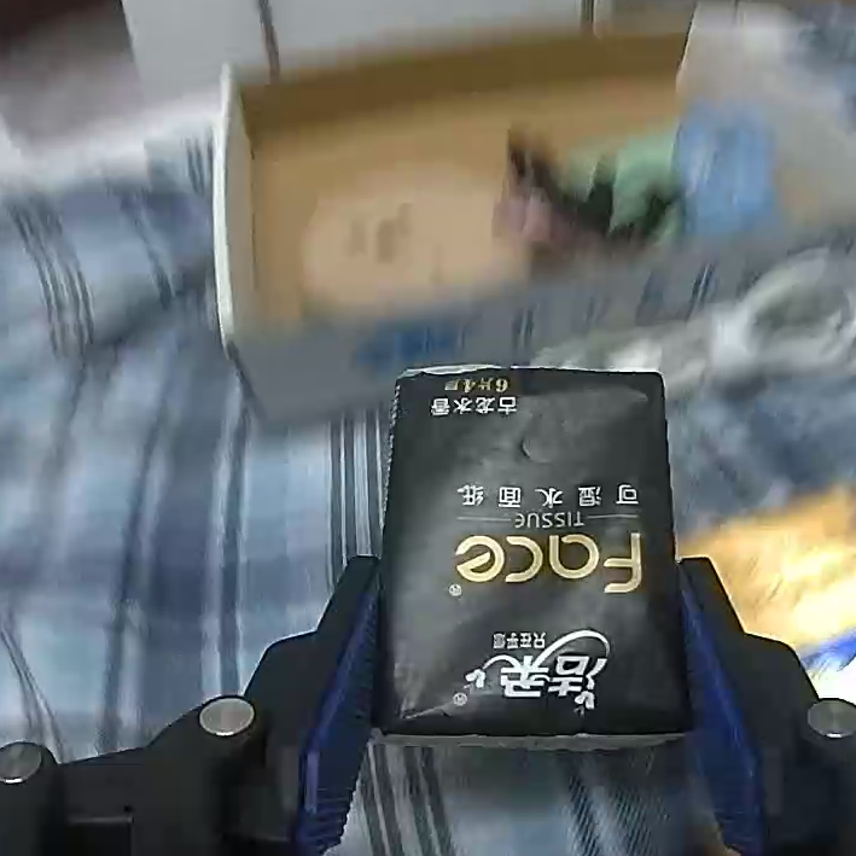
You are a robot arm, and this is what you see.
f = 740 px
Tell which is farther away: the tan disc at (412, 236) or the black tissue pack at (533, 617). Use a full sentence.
Comparing how far the tan disc at (412, 236) and the black tissue pack at (533, 617) are from the camera, the farther is the tan disc.
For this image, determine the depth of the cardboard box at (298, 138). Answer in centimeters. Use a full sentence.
The camera sees the cardboard box at (298, 138) at a depth of 32.6 centimeters.
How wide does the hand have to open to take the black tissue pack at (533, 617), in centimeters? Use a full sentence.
The black tissue pack at (533, 617) is approximately 4.4 centimeters in width.
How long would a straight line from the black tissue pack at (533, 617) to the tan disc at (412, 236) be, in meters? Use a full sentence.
The black tissue pack at (533, 617) and the tan disc at (412, 236) sit about 0.172 meters from each other.
